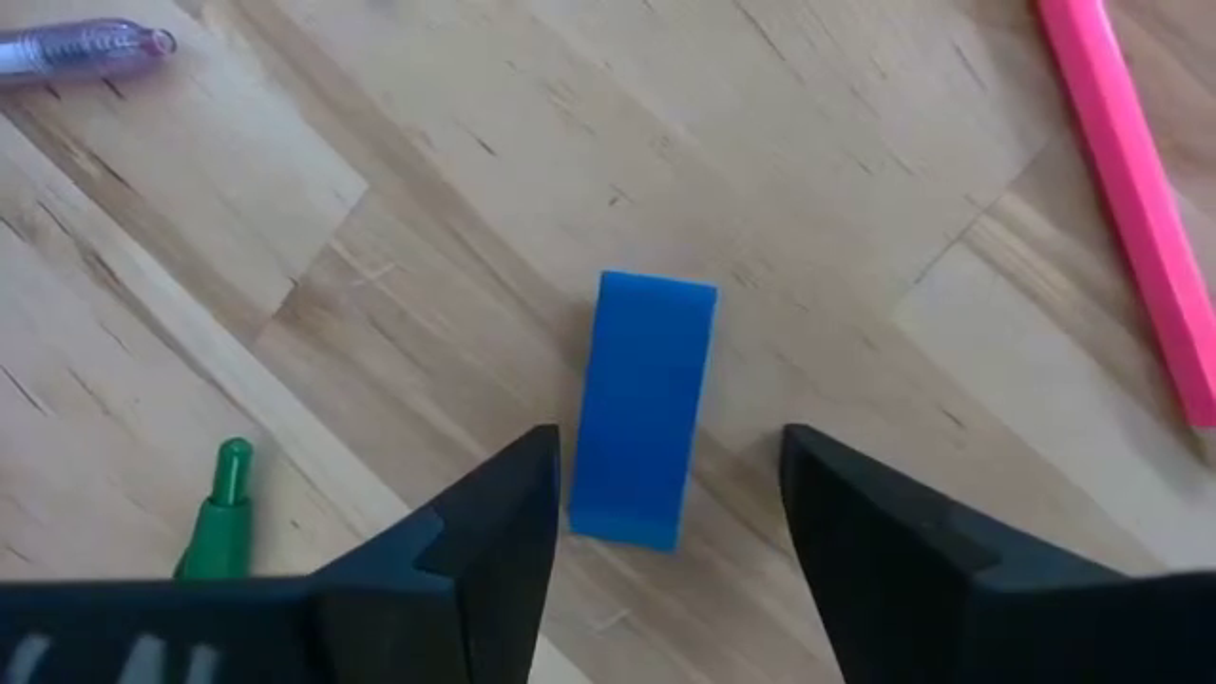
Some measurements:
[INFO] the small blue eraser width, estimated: 0.019 m
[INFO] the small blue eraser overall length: 0.046 m
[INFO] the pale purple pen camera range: 0.121 m
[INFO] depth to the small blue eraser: 0.101 m
